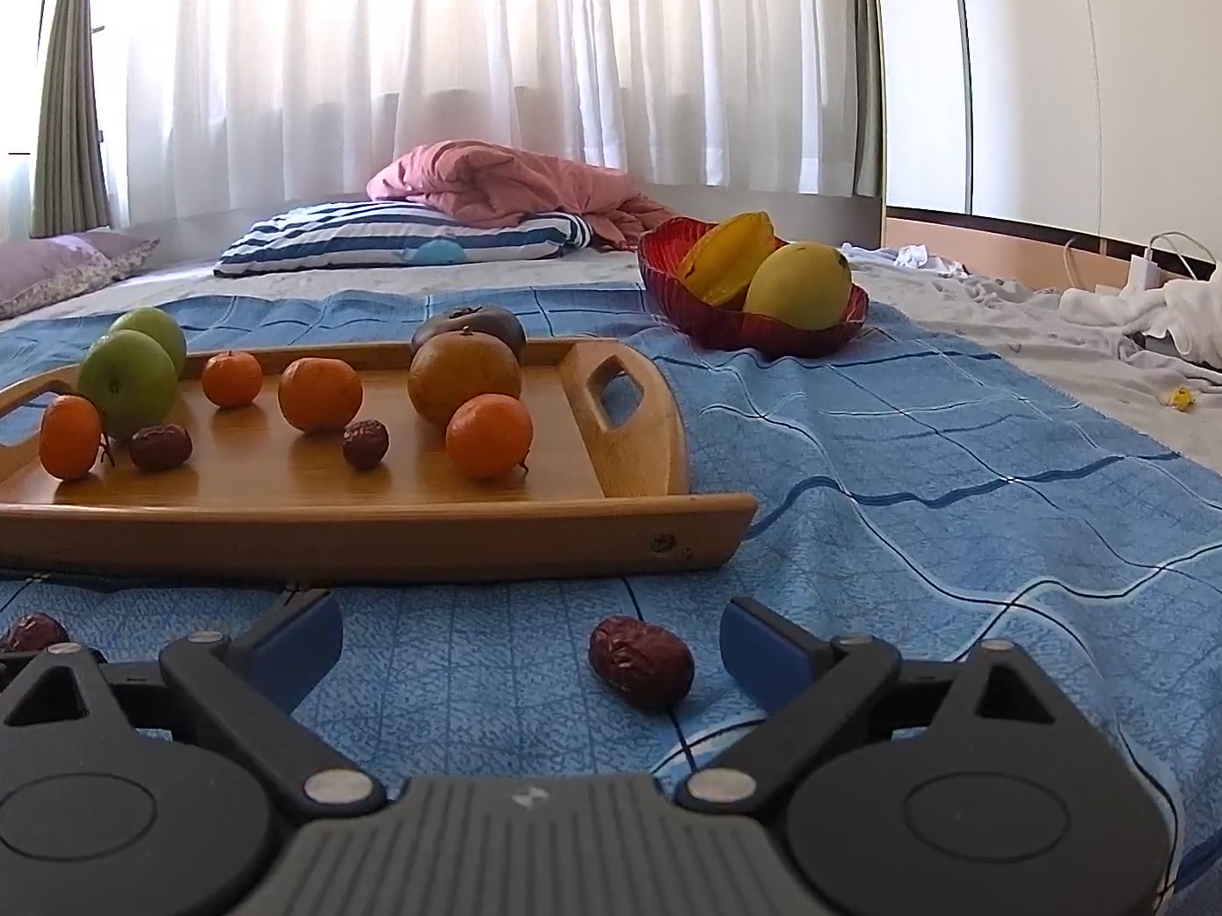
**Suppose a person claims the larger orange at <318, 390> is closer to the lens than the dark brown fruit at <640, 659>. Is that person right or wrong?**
wrong

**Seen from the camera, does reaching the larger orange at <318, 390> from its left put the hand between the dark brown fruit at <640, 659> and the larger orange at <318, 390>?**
no

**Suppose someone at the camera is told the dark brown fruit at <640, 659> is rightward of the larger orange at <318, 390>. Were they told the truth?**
yes

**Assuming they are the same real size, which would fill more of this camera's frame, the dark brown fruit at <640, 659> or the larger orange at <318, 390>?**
the dark brown fruit

